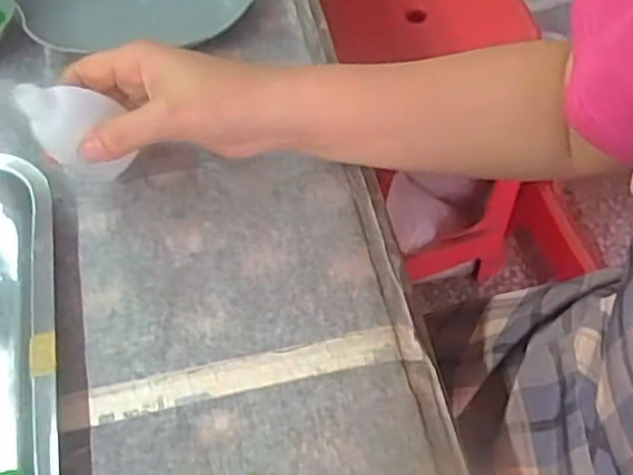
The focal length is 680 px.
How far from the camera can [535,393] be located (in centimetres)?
44.4

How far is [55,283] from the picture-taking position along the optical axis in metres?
0.39

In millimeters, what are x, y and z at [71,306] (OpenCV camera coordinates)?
(-143, 40, 383)

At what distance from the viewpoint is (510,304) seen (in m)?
0.53

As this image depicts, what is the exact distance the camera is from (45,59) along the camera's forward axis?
48.3 cm

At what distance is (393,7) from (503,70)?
0.55m

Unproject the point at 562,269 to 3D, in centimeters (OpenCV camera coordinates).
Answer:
(41.4, 5.9, 121.2)

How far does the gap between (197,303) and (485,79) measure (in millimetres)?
205

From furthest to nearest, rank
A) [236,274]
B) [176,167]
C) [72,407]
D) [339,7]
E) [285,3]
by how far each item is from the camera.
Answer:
[339,7]
[285,3]
[176,167]
[236,274]
[72,407]

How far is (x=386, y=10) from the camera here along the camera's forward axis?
912 millimetres

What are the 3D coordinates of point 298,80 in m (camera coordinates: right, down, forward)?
(-0.011, -0.084, 0.382)

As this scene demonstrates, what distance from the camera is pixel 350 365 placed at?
0.36 m

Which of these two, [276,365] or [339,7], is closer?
[276,365]

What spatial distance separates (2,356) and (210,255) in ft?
0.43

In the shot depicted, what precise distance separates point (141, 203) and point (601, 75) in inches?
10.14

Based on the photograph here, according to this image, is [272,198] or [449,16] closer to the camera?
[272,198]

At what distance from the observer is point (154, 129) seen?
35.8cm

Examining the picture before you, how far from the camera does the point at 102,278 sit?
39.1 cm

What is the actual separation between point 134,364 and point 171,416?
0.04 m

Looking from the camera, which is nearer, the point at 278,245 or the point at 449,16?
the point at 278,245

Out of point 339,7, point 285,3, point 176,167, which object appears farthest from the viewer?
point 339,7

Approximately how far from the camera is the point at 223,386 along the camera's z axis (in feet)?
1.17
